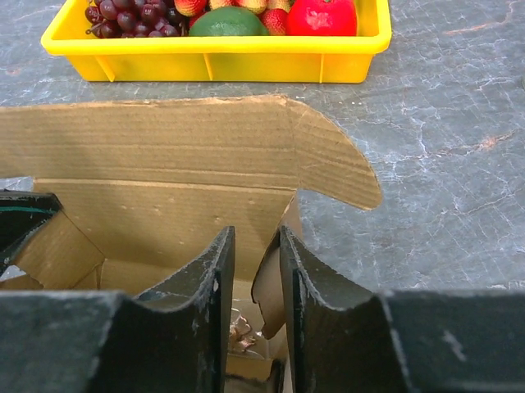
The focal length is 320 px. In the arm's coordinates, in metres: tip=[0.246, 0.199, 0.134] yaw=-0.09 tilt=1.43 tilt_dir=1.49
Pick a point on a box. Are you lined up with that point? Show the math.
Box: at (198, 59)
Spot straight below the gripper: (275, 298)
Offset right in the image ≈ -0.069 m
Offset up in the image ≈ 0.245 m
Image right, in the arm's axes = (cos(yaw), sin(yaw)) = (cos(-0.09), sin(-0.09)) = (0.996, -0.090)
Image up, in the arm's axes = (-sin(yaw), cos(yaw)) = (0.090, 0.996)
Move = offset right × image right + offset up × image up = -0.069 × (0.996, -0.090) + 0.245 × (0.090, 0.996) = (-0.047, 0.250) m
Goal = tip + move = (0.246, 0.199) + (-0.047, 0.250) = (0.199, 0.449) m
Length of the move = √((-0.047)² + 0.250²) = 0.254 m
Lined up (within 0.02 m)? 0.254 ≥ 0.02, so no
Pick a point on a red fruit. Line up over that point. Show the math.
Red fruit: at (332, 18)
Spot straight below the gripper: (275, 298)
Offset right in the image ≈ 0.073 m
Offset up in the image ≈ 0.255 m
Image right, in the arm's axes = (cos(yaw), sin(yaw)) = (cos(-0.09), sin(-0.09)) = (0.996, -0.090)
Image up, in the arm's axes = (-sin(yaw), cos(yaw)) = (0.090, 0.996)
Move = offset right × image right + offset up × image up = 0.073 × (0.996, -0.090) + 0.255 × (0.090, 0.996) = (0.096, 0.247) m
Goal = tip + move = (0.246, 0.199) + (0.096, 0.247) = (0.342, 0.446) m
Length of the move = √(0.096² + 0.247²) = 0.265 m
Lined up already (within 0.02 m)? 0.265 ≥ 0.02, so no
